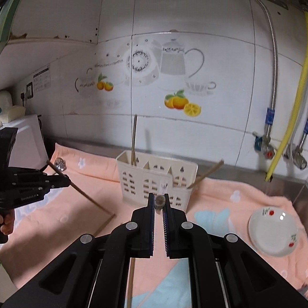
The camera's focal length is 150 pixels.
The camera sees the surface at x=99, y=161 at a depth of fifty centimetres.
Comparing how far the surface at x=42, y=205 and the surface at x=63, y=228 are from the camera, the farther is the surface at x=42, y=205.
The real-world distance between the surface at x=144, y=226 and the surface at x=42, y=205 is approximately forty-eight centimetres.
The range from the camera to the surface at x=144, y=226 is seven centimetres.
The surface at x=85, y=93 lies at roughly forty-four centimetres from the camera.
